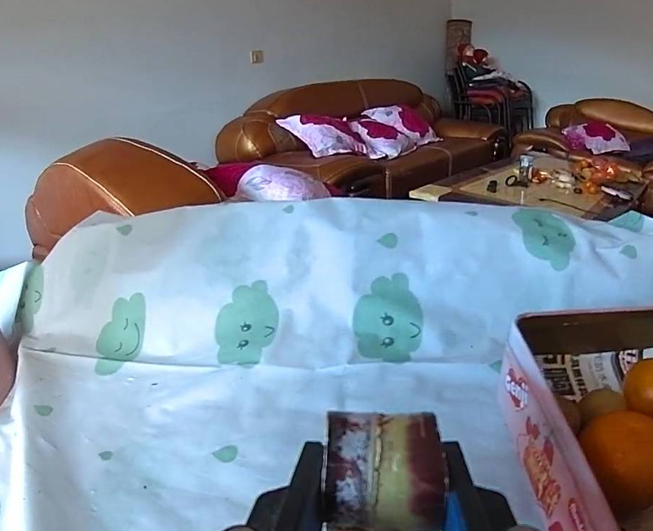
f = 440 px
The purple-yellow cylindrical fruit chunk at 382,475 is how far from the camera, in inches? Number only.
3.5
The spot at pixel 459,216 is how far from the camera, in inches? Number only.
11.5
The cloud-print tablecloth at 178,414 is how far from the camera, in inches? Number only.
8.9
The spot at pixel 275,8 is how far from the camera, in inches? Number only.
103.2
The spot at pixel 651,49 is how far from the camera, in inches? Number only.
112.5
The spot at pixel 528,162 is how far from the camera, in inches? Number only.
68.9
